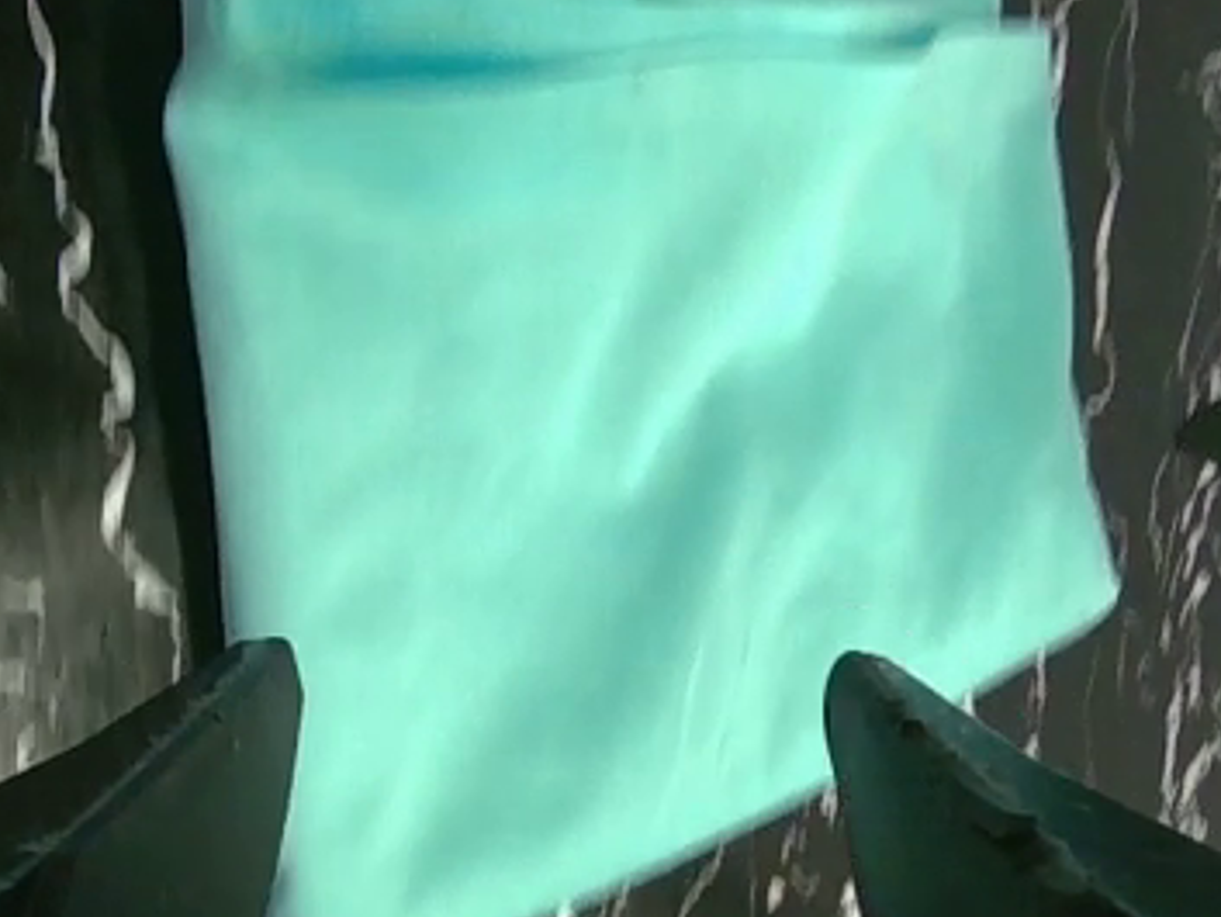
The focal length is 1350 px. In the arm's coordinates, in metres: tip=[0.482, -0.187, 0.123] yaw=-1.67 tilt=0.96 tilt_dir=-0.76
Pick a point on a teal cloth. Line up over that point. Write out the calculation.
Teal cloth: pixel (631, 288)
Where the gripper would land: (142, 536)
Error right in the picture ~ 0.098 m
Error up in the picture ~ 0.043 m
Picture right, in the arm's axes = (cos(yaw), sin(yaw)) = (cos(-1.67), sin(-1.67)) = (-0.099, -0.995)
Picture up, in the arm's axes = (-sin(yaw), cos(yaw)) = (0.995, -0.099)
Move = error right * picture right + error up * picture up = 0.098 * (-0.099, -0.995) + 0.043 * (0.995, -0.099) = (0.033, -0.102) m
Target = tip + move = (0.482, -0.187) + (0.033, -0.102) = (0.515, -0.289) m
Distance to move = sqrt(0.033**2 + (-0.102)**2) = 0.107 m
Lined up before the move (within 0.02 m)? 0.107 >= 0.02, so no
